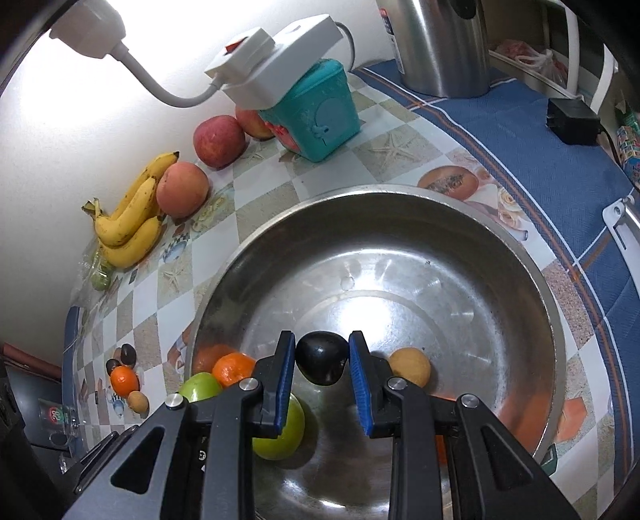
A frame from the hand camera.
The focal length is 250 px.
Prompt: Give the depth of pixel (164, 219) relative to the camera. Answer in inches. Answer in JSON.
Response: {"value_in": 12.7}

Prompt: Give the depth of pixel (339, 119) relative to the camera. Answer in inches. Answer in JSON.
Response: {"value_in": 7.8}

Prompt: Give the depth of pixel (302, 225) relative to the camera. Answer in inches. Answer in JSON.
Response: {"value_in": 6.6}

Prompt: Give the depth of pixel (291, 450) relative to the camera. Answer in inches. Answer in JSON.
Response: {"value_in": 4.5}

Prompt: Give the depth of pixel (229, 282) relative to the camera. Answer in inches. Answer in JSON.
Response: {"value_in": 6.7}

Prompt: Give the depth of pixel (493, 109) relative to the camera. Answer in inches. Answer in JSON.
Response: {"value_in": 6.8}

